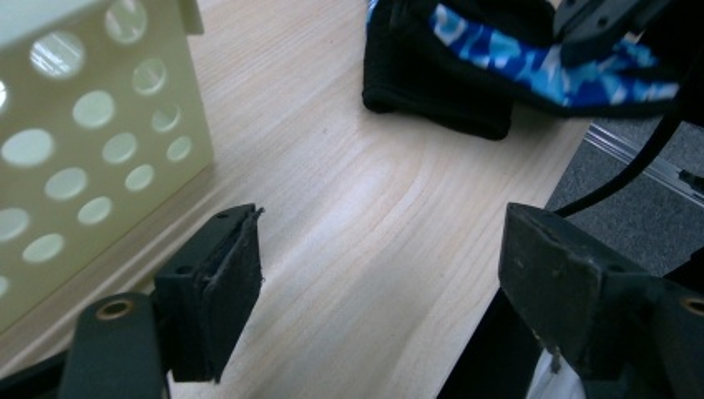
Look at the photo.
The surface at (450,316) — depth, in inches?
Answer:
4.9in
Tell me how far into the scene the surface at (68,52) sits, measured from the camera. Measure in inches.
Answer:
2.7in
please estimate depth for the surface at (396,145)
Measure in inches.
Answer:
6.2in
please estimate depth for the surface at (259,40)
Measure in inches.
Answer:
7.1in
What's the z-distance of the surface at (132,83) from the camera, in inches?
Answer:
3.4in
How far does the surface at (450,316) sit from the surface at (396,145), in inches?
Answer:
2.9in
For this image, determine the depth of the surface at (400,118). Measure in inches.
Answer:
6.6in
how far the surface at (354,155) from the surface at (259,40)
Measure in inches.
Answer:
3.2in
